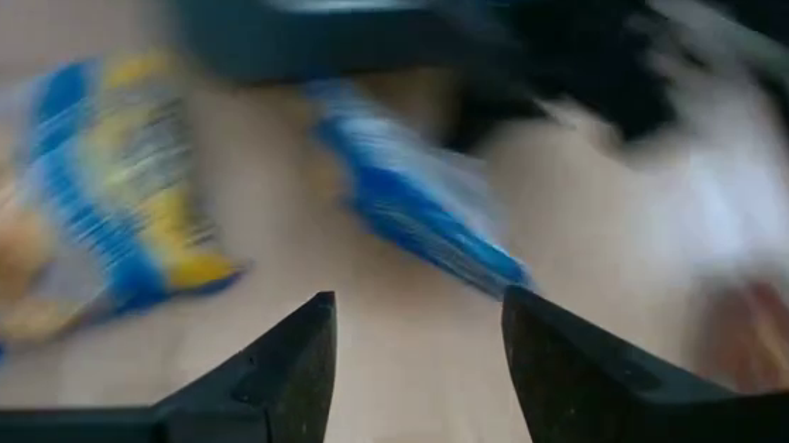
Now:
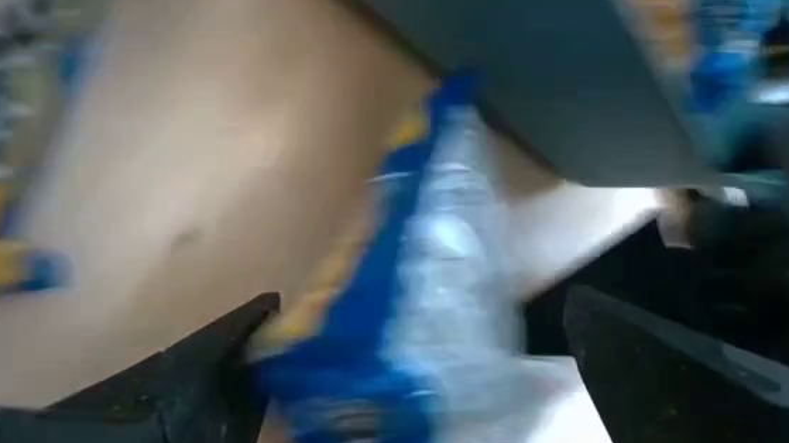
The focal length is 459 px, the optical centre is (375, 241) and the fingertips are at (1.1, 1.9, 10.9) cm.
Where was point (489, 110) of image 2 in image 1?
[342, 72]
